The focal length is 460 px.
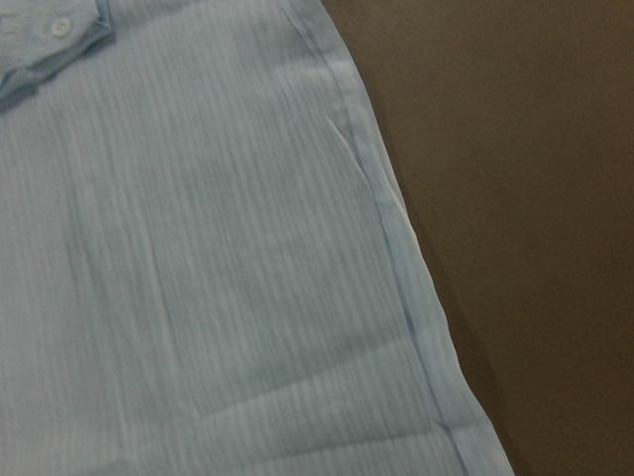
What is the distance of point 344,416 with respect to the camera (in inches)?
8.21

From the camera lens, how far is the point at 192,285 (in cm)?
22.6

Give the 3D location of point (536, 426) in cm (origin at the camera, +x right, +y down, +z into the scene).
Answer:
(9.4, 8.2, 19.7)

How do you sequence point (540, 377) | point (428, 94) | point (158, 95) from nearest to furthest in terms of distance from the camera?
1. point (540, 377)
2. point (428, 94)
3. point (158, 95)

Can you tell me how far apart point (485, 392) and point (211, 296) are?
13.4cm

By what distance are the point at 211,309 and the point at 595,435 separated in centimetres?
17.9

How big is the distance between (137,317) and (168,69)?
13.3 centimetres

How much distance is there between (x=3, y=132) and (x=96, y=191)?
73 millimetres

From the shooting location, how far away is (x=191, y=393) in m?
0.220

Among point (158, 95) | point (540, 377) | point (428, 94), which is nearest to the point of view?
point (540, 377)

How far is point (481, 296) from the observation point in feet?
0.685

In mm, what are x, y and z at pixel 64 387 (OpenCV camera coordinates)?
(-129, 77, 233)

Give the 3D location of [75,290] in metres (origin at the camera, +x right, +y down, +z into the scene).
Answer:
(-0.127, 0.028, 0.239)

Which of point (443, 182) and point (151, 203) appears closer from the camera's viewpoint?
point (443, 182)

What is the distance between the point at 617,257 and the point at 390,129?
117mm

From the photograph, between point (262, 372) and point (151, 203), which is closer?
point (262, 372)

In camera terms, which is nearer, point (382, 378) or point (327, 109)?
point (382, 378)

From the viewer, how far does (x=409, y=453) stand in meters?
0.202

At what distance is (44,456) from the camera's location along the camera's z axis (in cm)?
22.8

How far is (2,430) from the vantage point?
0.769ft

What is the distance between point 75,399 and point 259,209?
0.436ft

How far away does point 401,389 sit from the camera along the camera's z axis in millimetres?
205

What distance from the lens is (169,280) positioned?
0.227 metres
